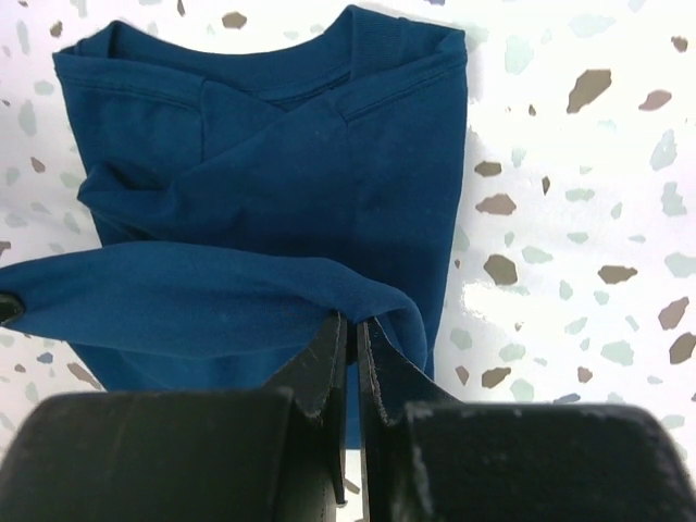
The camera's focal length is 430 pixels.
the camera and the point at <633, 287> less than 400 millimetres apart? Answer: Yes
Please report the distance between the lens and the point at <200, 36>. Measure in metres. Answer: 0.234 metres
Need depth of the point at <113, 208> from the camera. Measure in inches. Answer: 10.1 inches
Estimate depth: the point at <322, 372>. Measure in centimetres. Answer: 8.9 centimetres
